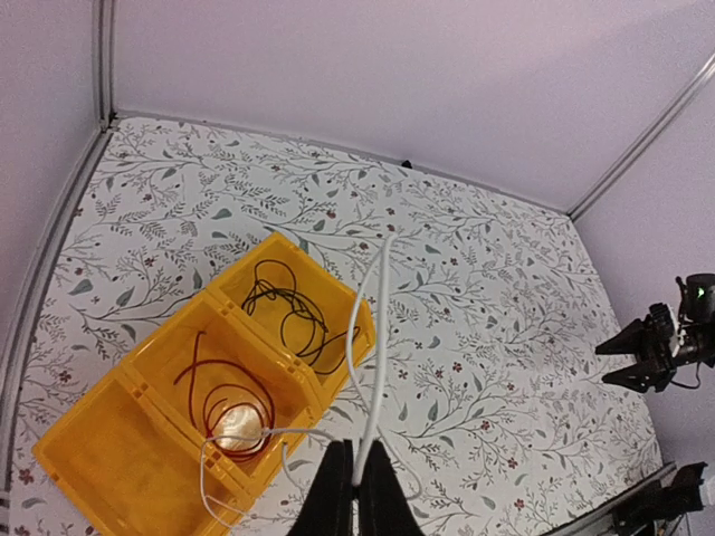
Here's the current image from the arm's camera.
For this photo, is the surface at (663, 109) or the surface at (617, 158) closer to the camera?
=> The surface at (663, 109).
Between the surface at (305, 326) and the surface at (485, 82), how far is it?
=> 55.2cm.
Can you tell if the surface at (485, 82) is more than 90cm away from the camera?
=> No.
